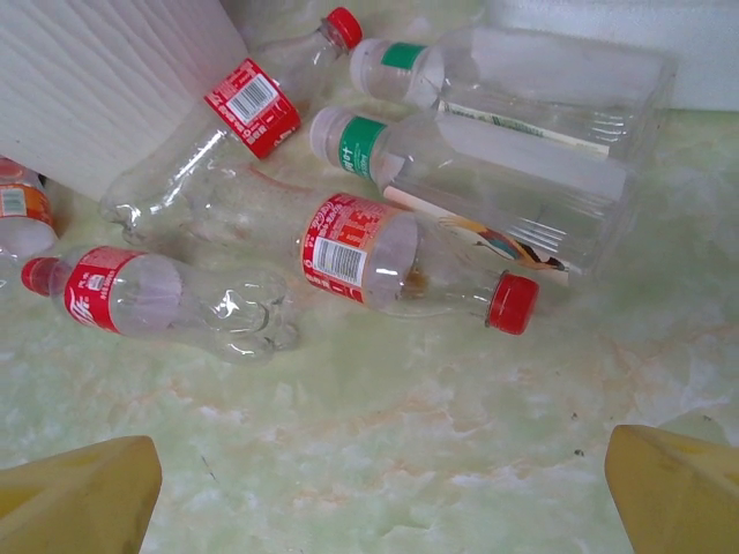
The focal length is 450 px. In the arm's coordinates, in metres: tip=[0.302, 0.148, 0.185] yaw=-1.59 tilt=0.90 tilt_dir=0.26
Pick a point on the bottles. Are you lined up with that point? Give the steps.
Bottles: at (358, 260)
Going straight down, the gripper lands at: (485, 466)
Offset right in the picture ≈ -0.048 m
Offset up in the picture ≈ 0.103 m
Picture right, in the arm's axes = (cos(yaw), sin(yaw)) = (cos(-1.59), sin(-1.59)) = (-0.019, -1.000)
Picture up, in the arm's axes = (-sin(yaw), cos(yaw)) = (1.000, -0.019)
Move = offset right * picture right + offset up * picture up = -0.048 * (-0.019, -1.000) + 0.103 * (1.000, -0.019) = (0.104, 0.046) m
New position = tip + move = (0.302, 0.148) + (0.104, 0.046) = (0.406, 0.194) m
Length of the move = sqrt(0.104^2 + 0.046^2) = 0.114 m
Lined up (within 0.02 m)? 0.114 >= 0.02, so no
